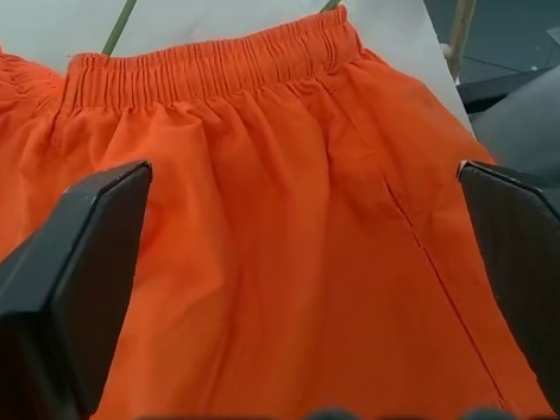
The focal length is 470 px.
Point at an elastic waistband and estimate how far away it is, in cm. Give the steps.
Location: (306, 48)
Edge pixels: (64, 91), (356, 37)
Size in pixels = √((356 − 64)² + (91 − 37)²) = 297 px
True size ≈ 15.0 cm
Depth = focal length × true size ÷ size in pixels = 470 × 15.0 ÷ 297 = 23.7 cm
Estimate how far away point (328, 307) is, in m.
0.182
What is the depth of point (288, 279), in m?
0.184
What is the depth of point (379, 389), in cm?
15.7
